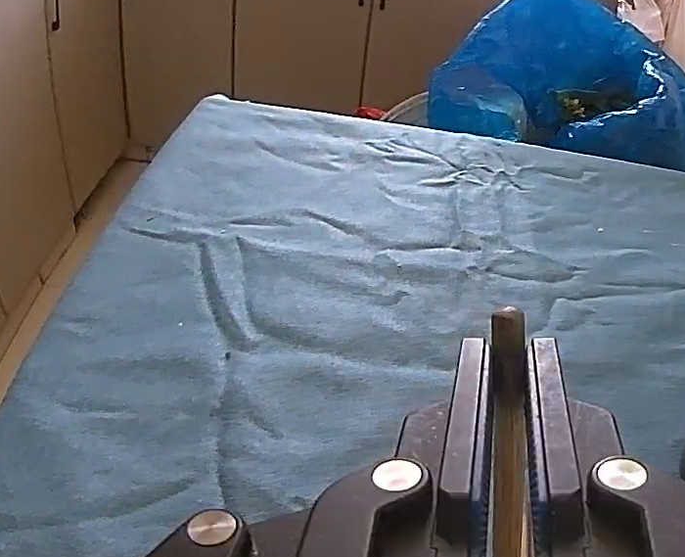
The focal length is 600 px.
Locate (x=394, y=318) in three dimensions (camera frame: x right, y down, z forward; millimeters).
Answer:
(36, 28, 422)

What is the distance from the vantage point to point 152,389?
36.2 centimetres

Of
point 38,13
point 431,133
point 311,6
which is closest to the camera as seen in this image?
point 431,133

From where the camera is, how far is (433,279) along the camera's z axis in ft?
1.488

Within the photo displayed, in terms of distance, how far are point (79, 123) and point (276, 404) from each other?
4.492ft

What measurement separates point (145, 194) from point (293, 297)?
178 mm

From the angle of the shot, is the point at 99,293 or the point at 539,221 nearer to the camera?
the point at 99,293

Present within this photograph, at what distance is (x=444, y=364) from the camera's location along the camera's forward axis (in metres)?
0.391

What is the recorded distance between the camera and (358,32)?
4.799 feet

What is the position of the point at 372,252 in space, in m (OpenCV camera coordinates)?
(0.023, -0.021, 0.472)

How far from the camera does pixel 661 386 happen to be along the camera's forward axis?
376mm

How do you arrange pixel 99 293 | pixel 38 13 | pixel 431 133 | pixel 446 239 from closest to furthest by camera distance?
pixel 99 293, pixel 446 239, pixel 431 133, pixel 38 13

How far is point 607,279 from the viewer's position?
18.18 inches

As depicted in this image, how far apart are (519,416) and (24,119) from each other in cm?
137.1

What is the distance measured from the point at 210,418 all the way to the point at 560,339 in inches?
9.71

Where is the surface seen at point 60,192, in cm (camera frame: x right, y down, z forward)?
(-74.6, -19.1, 143.2)

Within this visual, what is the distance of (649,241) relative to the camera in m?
0.504

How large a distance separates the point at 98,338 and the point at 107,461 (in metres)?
0.095

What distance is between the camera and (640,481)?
0.246 feet

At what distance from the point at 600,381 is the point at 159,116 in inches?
64.02

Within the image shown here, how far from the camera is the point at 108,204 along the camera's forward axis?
5.522ft

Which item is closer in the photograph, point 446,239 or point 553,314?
point 553,314

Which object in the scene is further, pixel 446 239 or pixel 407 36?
pixel 407 36
